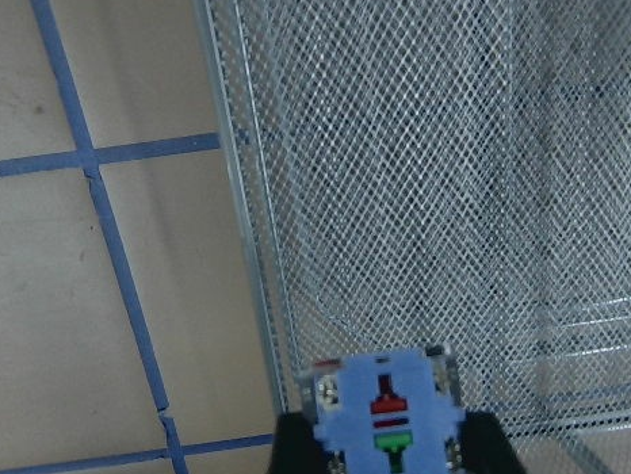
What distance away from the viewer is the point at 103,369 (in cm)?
45.1

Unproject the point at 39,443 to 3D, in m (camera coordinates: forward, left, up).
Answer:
(0.481, 0.205, -0.154)

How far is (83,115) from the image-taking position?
0.367 m

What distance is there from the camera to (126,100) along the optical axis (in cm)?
36.4

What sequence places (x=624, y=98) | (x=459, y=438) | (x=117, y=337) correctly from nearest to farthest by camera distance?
(x=459, y=438), (x=624, y=98), (x=117, y=337)

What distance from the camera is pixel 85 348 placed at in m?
0.443

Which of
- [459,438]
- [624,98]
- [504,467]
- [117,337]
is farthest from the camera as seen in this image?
[117,337]

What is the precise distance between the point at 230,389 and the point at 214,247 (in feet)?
0.387

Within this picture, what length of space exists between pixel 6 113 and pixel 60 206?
6.3 cm

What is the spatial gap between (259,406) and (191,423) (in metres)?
0.053

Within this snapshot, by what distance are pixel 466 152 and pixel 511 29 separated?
66 mm

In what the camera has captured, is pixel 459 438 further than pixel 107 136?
No

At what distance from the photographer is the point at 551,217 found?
0.344 m

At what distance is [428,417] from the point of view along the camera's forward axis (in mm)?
141

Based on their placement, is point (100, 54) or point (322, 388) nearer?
point (322, 388)

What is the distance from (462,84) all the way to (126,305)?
0.262 meters

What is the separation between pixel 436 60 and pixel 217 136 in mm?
137

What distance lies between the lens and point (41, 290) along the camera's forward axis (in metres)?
0.420

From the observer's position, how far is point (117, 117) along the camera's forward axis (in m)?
0.368

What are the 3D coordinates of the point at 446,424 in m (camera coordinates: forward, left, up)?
(0.141, -0.029, -0.042)

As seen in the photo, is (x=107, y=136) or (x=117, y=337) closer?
(x=107, y=136)

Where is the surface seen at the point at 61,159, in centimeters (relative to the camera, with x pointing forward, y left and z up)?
(37.9, 15.1, 4.7)

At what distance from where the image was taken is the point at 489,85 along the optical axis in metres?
0.318
